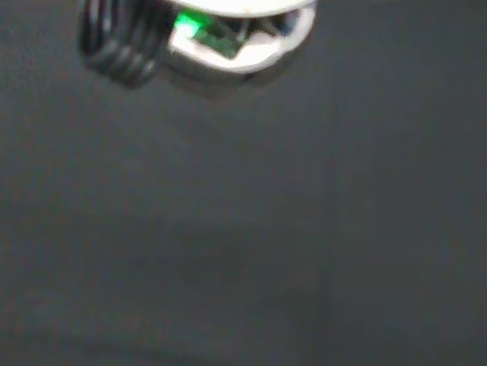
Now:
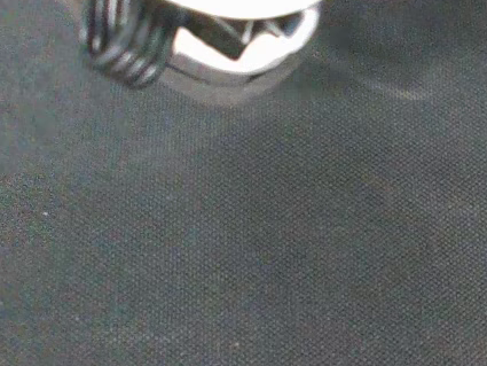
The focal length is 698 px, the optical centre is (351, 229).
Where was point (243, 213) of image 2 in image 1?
[230, 236]
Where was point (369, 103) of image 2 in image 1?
[279, 207]
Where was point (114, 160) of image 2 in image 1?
[189, 209]
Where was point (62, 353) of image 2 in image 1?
[165, 269]
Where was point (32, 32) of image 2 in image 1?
[165, 159]
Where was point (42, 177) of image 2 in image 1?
[164, 210]
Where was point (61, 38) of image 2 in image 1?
[175, 163]
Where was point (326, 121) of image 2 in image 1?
[263, 210]
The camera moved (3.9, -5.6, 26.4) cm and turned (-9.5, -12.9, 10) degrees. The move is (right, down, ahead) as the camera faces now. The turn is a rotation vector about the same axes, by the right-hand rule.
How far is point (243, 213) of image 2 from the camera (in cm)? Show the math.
Same point in image 1: (230, 236)
Lens distortion: small
Corrected for the turn = (230, 236) rotated by (9.5, 12.9, -10) degrees = (380, 127)
Shift in x = 380 - 243 = 137 px
Pixels from centre = 380 - 351 = 29 px
Depth = (focal length * move right - pixels from centre * move ahead) / shift = (698 * 3.9 - 29 * 26.4) / 137 = (2722.2 - 765.6) / 137 = 1956.6 / 137 = 14.3 cm
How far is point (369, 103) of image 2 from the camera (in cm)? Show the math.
Same point in image 1: (279, 207)
Lens distortion: small
Corrected for the turn = (279, 207) rotated by (9.5, 12.9, -10) degrees = (423, 89)
Shift in x = 423 - 369 = 54 px
Pixels from centre = 423 - 351 = 72 px
Depth = (focal length * move right - pixels from centre * move ahead) / shift = (698 * 3.9 - 72 * 26.4) / 54 = (2722.2 - 1900.8) / 54 = 821.4 / 54 = 15.2 cm
